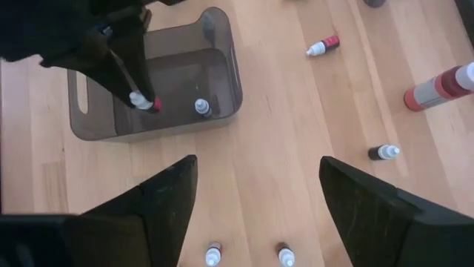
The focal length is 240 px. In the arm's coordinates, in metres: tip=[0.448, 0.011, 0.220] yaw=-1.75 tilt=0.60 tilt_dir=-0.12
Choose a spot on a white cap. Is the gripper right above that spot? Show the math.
White cap: at (285, 254)
Spot straight below the gripper: (252, 186)
Error right in the picture ≈ 0.038 m
Error up in the picture ≈ -0.080 m
Picture right, in the arm's axes = (cos(yaw), sin(yaw)) = (cos(-1.75), sin(-1.75)) = (-0.178, -0.984)
Picture up, in the arm's axes = (-sin(yaw), cos(yaw)) = (0.984, -0.178)
Move = error right · picture right + error up · picture up = 0.038 · (-0.178, -0.984) + (-0.080) · (0.984, -0.178) = (-0.085, -0.023) m
New position = tip + move = (0.448, 0.011) + (-0.085, -0.023) = (0.363, -0.012) m
Distance to move = √((-0.085)² + (-0.023)²) = 0.088 m
Lined up (within 0.02 m)? 0.088 ≥ 0.02, so no
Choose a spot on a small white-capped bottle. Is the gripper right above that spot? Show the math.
Small white-capped bottle: at (201, 104)
Spot straight below the gripper: (252, 186)
Error right in the picture ≈ -0.063 m
Error up in the picture ≈ 0.102 m
Picture right, in the arm's axes = (cos(yaw), sin(yaw)) = (cos(-1.75), sin(-1.75)) = (-0.178, -0.984)
Picture up, in the arm's axes = (-sin(yaw), cos(yaw)) = (0.984, -0.178)
Move = error right · picture right + error up · picture up = -0.063 · (-0.178, -0.984) + 0.102 · (0.984, -0.178) = (0.112, 0.044) m
New position = tip + move = (0.448, 0.011) + (0.112, 0.044) = (0.560, 0.055) m
Distance to move = √(0.112² + 0.044²) = 0.120 m
Lined up (within 0.02 m)? 0.120 ≥ 0.02, so no
